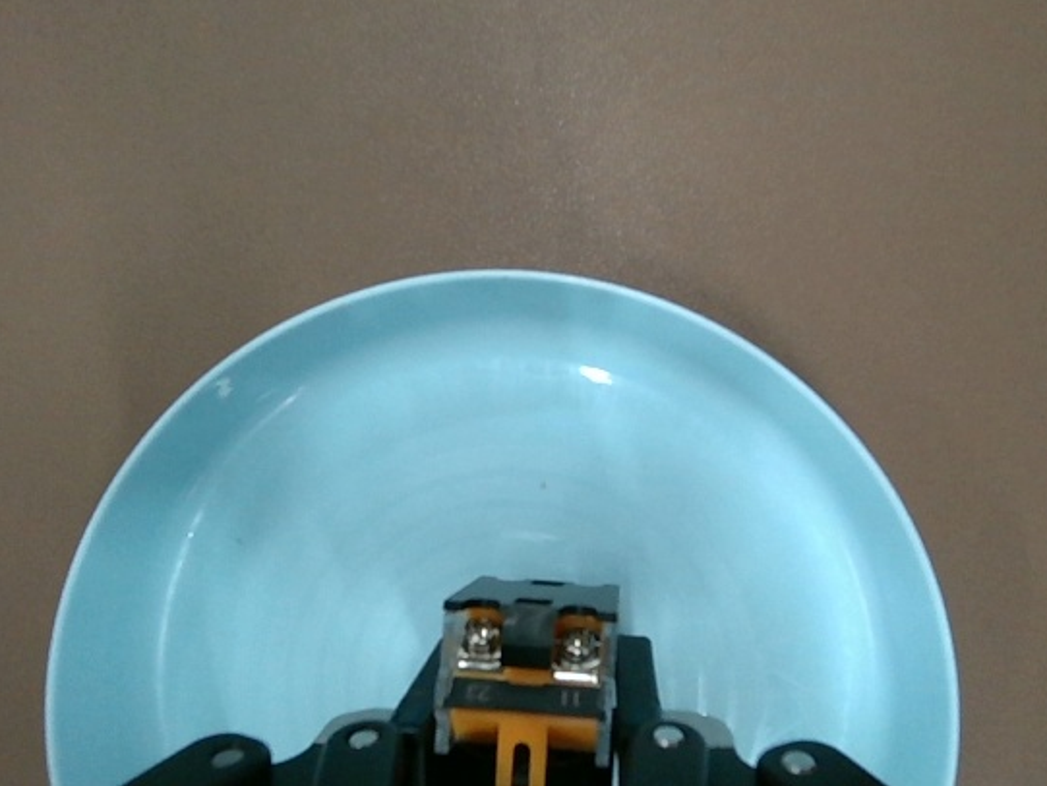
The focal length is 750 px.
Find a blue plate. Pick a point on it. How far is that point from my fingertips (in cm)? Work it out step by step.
Where the fingertips would meet: pixel (539, 706), depth: about 16.4 cm
Blue plate: pixel (436, 432), depth: about 16.3 cm
Forward = object depth - fingertip depth = 16.3 - 16.4 = -0.1 cm
Right of the fingertips: about -2.2 cm
Down from the fingertips: about -6.0 cm
Total distance = sqrt(forward^2 + right^2 + down^2) = sqrt((-0.1)^2 + (-2.2)^2 + (-6.0)^2) = 6.4 cm
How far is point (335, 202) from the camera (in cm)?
16.7
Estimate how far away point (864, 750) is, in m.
0.164
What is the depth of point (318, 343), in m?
0.154
